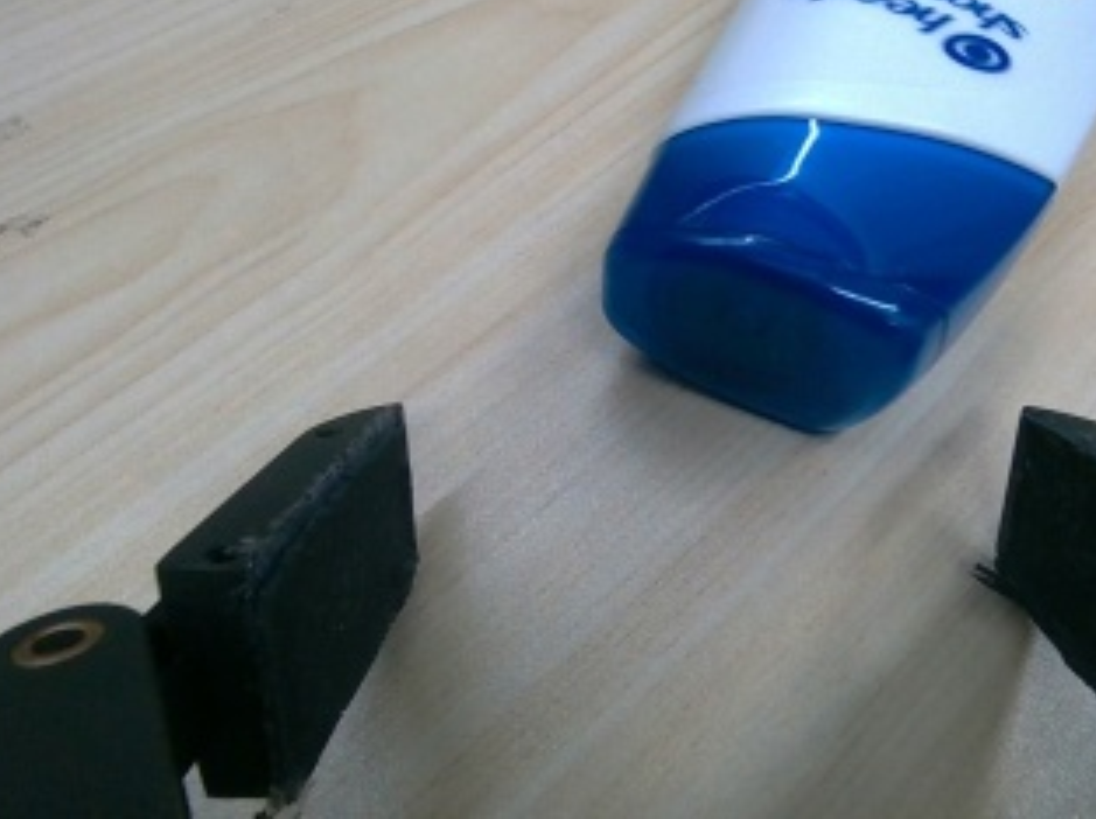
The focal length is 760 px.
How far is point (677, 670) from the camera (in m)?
0.099
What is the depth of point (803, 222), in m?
0.091
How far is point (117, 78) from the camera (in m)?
0.151
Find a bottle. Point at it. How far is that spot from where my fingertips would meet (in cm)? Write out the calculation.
Where the fingertips would meet: pixel (705, 449), depth ≈ 11.4 cm
Bottle: pixel (884, 117), depth ≈ 9.8 cm
Forward = object depth − fingertip depth = 9.8 − 11.4 = -1.6 cm
Right of the fingertips ≈ 2.2 cm
Down from the fingertips ≈ -4.4 cm
Straight-line distance = √(forward² + right² + down²) = √((-1.6)² + 2.2² + (-4.4)²) = 5.2 cm
